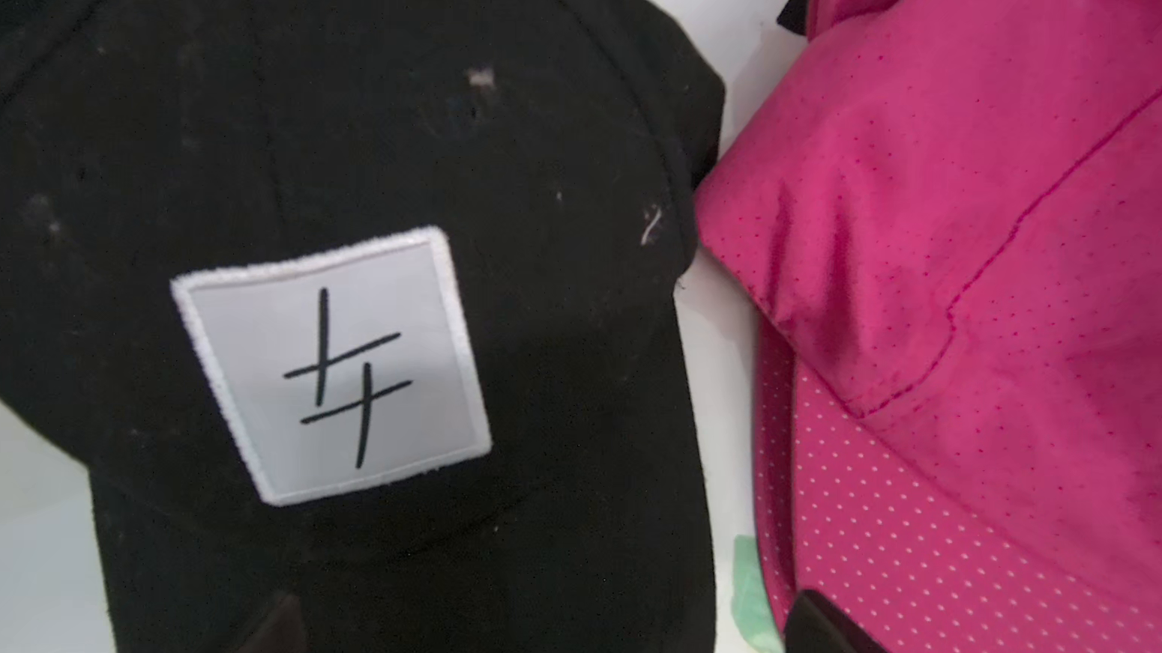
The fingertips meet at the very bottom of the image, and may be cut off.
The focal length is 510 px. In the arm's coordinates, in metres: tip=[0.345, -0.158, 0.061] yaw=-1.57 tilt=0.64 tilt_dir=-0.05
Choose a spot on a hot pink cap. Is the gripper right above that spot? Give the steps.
Hot pink cap: pixel (992, 205)
Spot straight below the gripper: (545, 576)
Offset right in the picture ≈ 0.108 m
Offset up in the picture ≈ 0.083 m
Picture right, in the arm's axes = (cos(yaw), sin(yaw)) = (cos(-1.57), sin(-1.57)) = (0.001, -1.000)
Picture up, in the arm's axes = (-sin(yaw), cos(yaw)) = (1.000, 0.001)
Move = offset right × picture right + offset up × picture up = 0.108 × (0.001, -1.000) + 0.083 × (1.000, 0.001) = (0.083, -0.108) m
Target = tip + move = (0.345, -0.158) + (0.083, -0.108) = (0.428, -0.266) m
Length of the move = √(0.083² + (-0.108)²) = 0.136 m
Lined up (within 0.02 m)? 0.136 ≥ 0.02, so no
